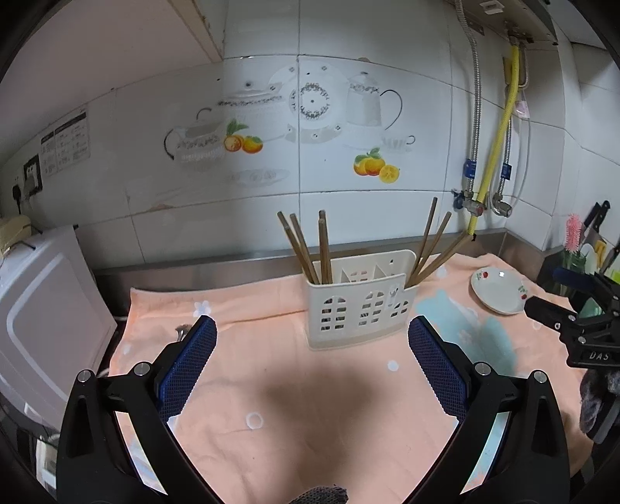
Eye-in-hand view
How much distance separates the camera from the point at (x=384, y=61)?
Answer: Roughly 32.0 cm.
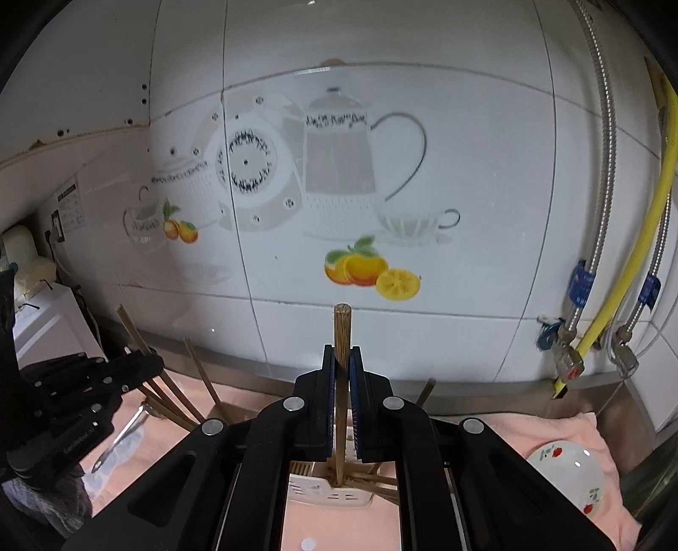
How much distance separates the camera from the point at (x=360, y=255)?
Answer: Roughly 25.7 cm.
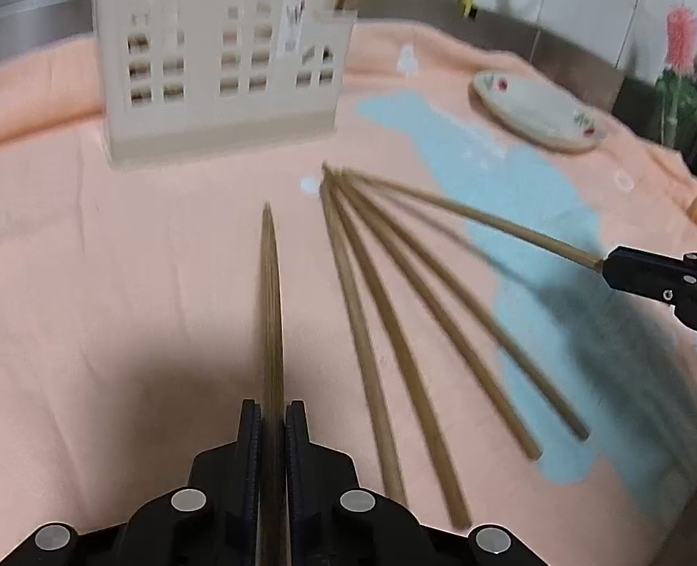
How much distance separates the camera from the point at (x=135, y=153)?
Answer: Roughly 27.5 cm.
